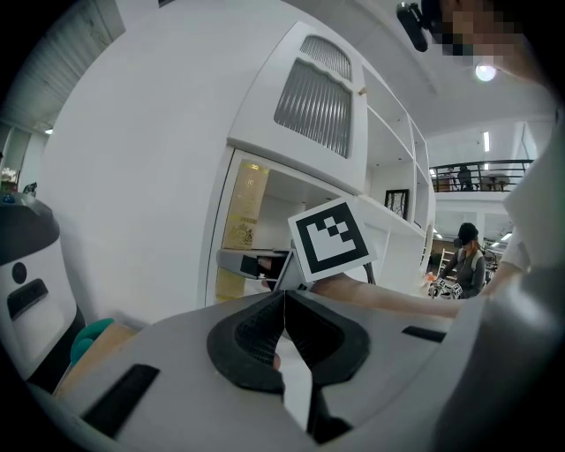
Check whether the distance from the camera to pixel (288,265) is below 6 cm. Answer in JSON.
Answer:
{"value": false}
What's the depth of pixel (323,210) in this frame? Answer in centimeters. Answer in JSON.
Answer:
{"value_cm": 12.1}
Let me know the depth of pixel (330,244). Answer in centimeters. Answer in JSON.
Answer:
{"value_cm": 11.1}
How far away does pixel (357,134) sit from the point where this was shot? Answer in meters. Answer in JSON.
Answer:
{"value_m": 0.261}
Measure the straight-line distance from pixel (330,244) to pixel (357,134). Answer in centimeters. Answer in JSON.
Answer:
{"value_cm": 31.3}
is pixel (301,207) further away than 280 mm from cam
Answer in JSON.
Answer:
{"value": true}
